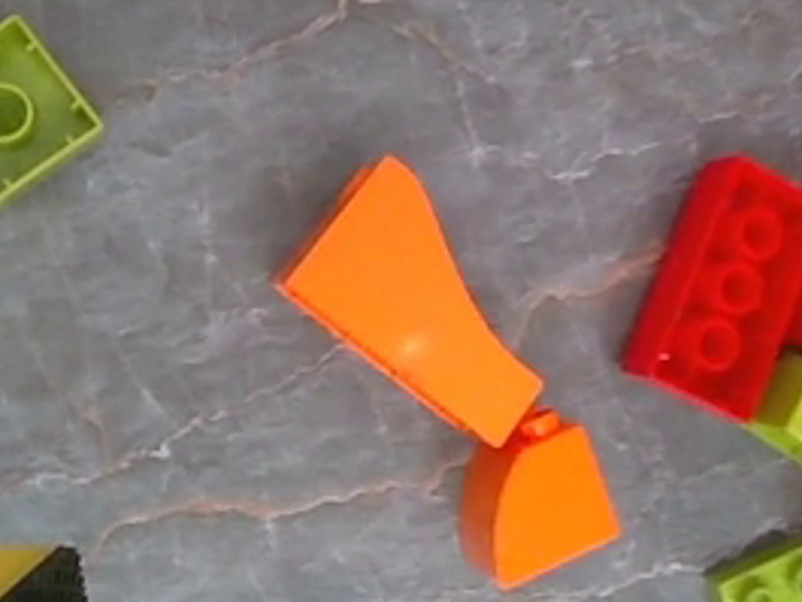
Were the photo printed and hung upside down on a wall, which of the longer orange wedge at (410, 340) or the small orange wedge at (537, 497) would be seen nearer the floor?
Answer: the longer orange wedge
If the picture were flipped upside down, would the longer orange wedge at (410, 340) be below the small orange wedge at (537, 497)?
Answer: yes
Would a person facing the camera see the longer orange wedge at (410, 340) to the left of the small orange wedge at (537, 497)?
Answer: no
